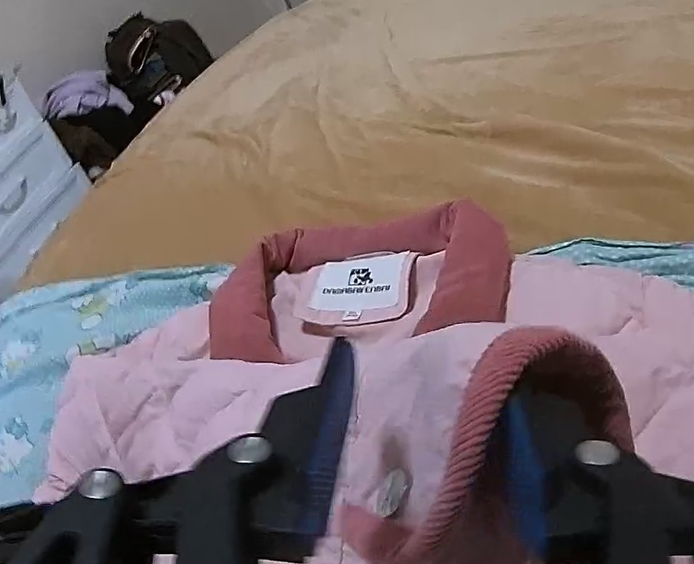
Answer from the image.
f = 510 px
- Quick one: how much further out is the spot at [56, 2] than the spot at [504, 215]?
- 126.7 centimeters
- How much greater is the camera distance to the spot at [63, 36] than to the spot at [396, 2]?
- 70.0 centimeters
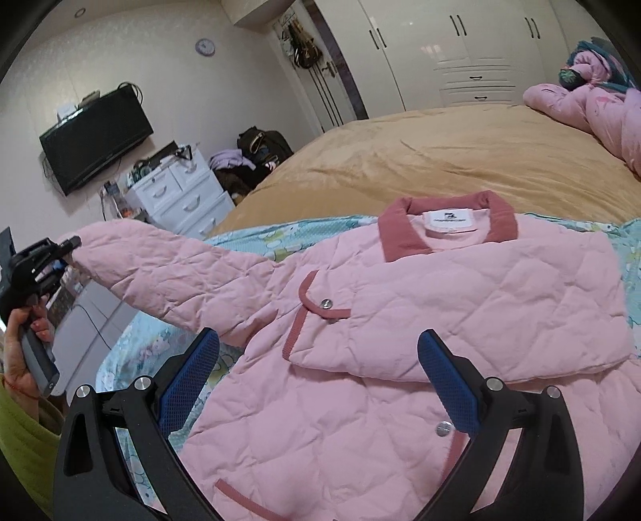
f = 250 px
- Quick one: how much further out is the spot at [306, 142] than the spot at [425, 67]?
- 134.6 centimeters
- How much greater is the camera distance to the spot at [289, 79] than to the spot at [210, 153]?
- 72.9 centimeters
